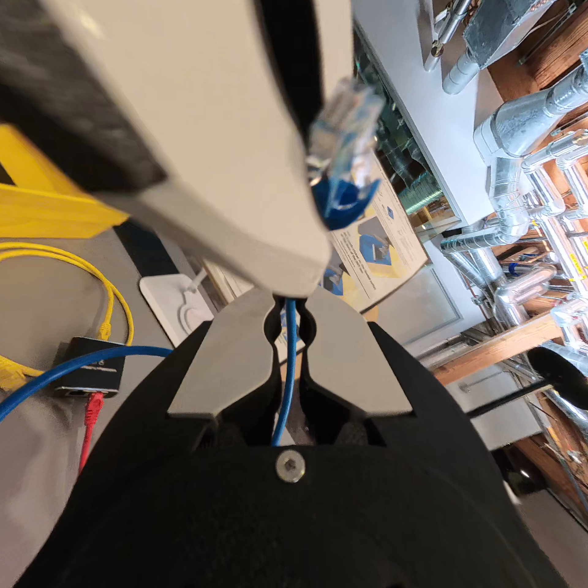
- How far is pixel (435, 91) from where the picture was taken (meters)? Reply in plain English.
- Seen from the camera, pixel (435, 91) lies at a depth of 2.354 m.
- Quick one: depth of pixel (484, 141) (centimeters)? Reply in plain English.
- The camera is separated from pixel (484, 141) by 225.6 cm.
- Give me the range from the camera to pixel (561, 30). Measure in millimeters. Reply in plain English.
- Relative to the camera, pixel (561, 30) sits at a depth of 1915 mm.
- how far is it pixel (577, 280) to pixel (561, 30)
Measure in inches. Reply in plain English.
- The segment joining pixel (577, 280) and pixel (561, 30) has a length of 78.4 in.
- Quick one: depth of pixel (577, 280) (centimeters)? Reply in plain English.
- Pixel (577, 280) is at a depth of 219.3 cm.
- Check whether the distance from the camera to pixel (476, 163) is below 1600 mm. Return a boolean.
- false
